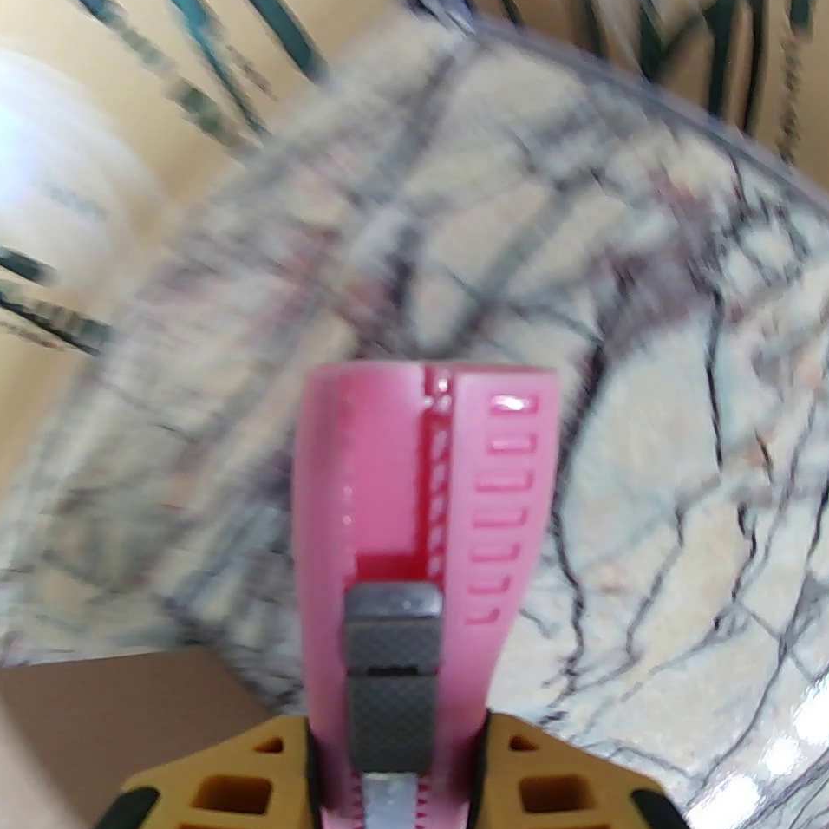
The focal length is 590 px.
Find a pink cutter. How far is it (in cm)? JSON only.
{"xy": [423, 466], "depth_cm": 7.0}
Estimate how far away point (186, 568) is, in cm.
32.6
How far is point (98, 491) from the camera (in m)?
0.368
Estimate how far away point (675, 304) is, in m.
0.263
